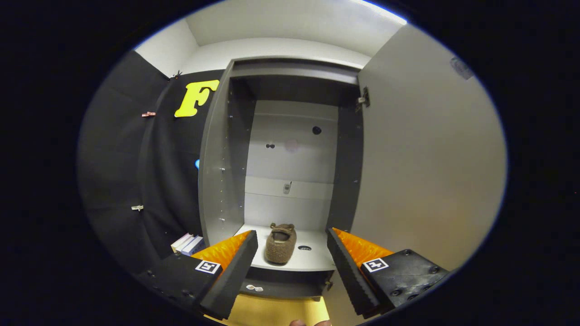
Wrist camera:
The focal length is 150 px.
Q1. distance camera the brown fuzzy shoe located at (280, 244)
A1. 319 millimetres.

Q2. At what distance from the camera does the grey shoe cabinet located at (217, 181) appear?
A2. 340 millimetres.

Q3. If I'm looking through this camera, how far away is pixel (386, 188)?
A3. 225 millimetres.

